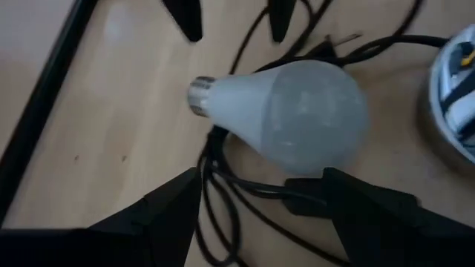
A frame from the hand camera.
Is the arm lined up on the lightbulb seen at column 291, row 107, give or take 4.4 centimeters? yes
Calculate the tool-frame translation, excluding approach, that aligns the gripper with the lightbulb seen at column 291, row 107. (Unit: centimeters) 1.6 centimeters right, 2.7 centimeters up
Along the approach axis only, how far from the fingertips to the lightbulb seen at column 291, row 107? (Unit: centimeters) 2.1 centimeters
